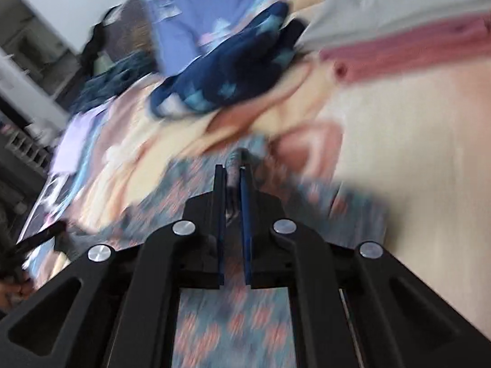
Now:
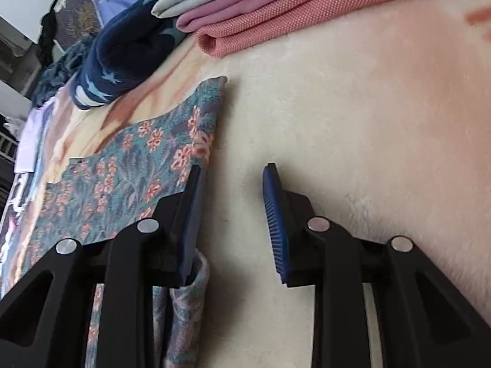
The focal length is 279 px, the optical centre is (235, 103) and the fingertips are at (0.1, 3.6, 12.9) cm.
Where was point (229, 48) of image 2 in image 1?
[359, 79]
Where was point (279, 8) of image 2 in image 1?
[399, 57]
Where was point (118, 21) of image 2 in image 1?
[244, 42]
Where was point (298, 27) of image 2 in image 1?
[408, 71]
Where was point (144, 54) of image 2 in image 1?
[263, 73]
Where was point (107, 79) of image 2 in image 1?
[224, 90]
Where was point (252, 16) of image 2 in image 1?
[379, 60]
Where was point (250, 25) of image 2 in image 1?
[377, 65]
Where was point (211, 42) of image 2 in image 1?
[342, 72]
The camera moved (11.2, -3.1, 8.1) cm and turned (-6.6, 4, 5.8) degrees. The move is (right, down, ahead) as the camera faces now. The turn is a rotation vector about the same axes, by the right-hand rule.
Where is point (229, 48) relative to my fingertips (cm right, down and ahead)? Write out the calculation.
Match in image 1: (359, 79)
Lens distortion: too large to triangulate
Depth ≈ 19.8 cm
Right of the camera = (x - centre x) · depth / focal length = (229 - 235) · 19.8 / 279 = -0.4 cm
Down from the camera = (y - centre y) · depth / focal length = (48 - 103) · 19.8 / 279 = -3.9 cm
Offset = (right, down, depth) - fingertips = (-0.4, -3.9, 19.8) - (0.1, 3.6, 12.9) = (-0.5, -7.5, 6.9) cm
Between the fingers? no
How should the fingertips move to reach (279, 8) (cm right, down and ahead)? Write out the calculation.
Match in image 1: (399, 57)
Lens distortion: too large to triangulate
Depth ≈ 15.7 cm
Right of the camera ≈ 2.6 cm
Down from the camera ≈ -5.6 cm
Offset = (right, down, depth) - fingertips = (2.6, -5.6, 15.7) - (0.1, 3.6, 12.9) = (2.5, -9.2, 2.8) cm
Between the fingers? no
